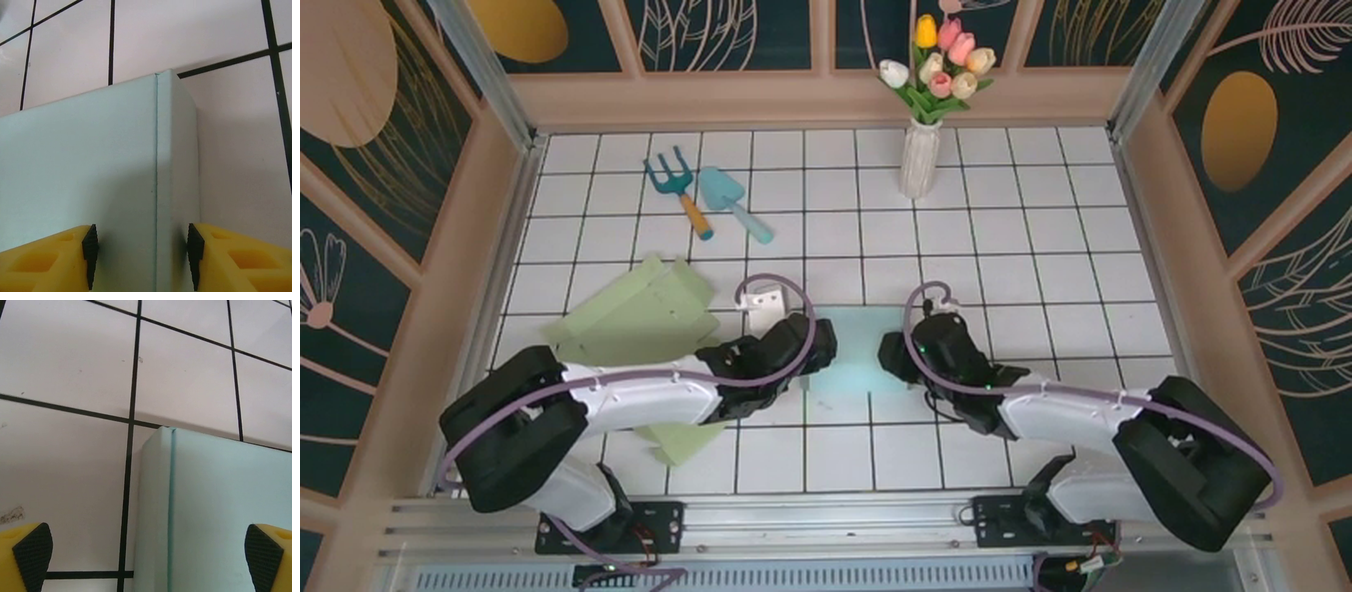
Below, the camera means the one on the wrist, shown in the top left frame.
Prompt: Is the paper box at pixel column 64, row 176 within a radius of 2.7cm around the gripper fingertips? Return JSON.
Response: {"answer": false}

